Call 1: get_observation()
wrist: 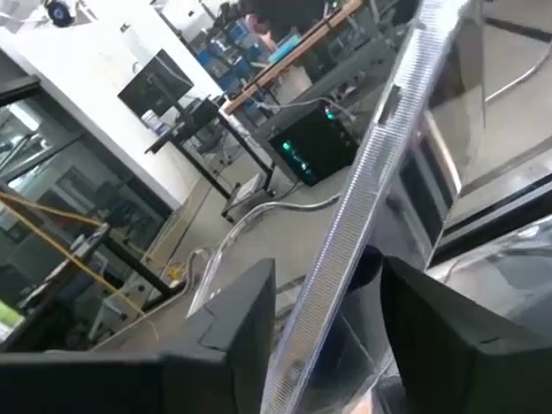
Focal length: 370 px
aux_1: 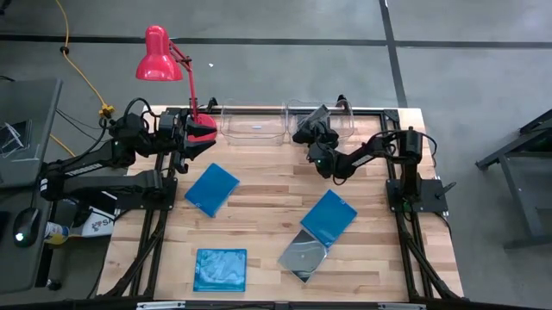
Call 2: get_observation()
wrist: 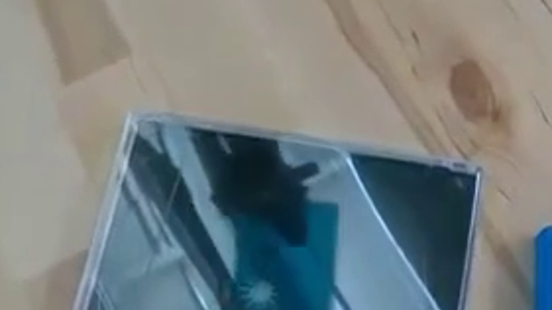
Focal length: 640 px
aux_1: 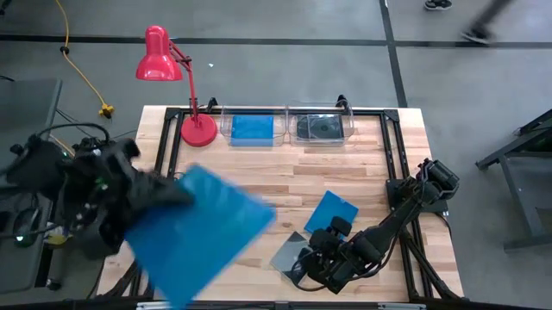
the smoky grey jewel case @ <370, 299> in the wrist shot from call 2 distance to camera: 23 cm
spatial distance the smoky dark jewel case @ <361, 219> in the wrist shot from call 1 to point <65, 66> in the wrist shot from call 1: 505 cm
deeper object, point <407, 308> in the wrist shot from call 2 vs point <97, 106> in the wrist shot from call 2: point <97, 106> in the wrist shot from call 2
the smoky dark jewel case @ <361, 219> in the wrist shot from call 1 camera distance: 9 cm
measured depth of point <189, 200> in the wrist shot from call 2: 26 cm
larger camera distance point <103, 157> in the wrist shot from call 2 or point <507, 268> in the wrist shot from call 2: point <103, 157> in the wrist shot from call 2
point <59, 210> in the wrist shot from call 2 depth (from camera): 27 cm
